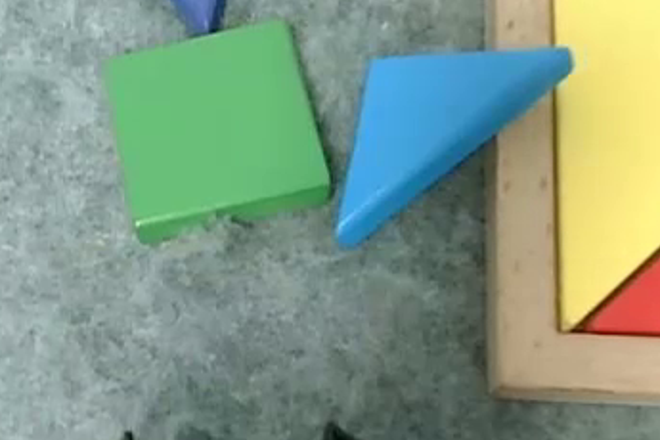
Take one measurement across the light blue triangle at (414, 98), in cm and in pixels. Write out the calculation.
Physical size: about 2.4 cm
Edge pixels: (381, 57), (464, 160)
Size in pixels = sqrt((464 - 381)^2 + (160 - 57)^2) = 132 px
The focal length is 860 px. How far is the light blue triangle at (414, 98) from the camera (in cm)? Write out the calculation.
Distance = focal length * physical size / size in pixels = 860 * 2.4 / 132 = 15.6 cm
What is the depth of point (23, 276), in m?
0.162
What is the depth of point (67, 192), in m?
0.165
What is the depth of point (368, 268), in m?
0.156
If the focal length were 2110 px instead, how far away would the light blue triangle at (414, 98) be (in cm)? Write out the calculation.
Distance = focal length * physical size / size in pixels = 2110 * 2.4 / 132 = 38.4 cm
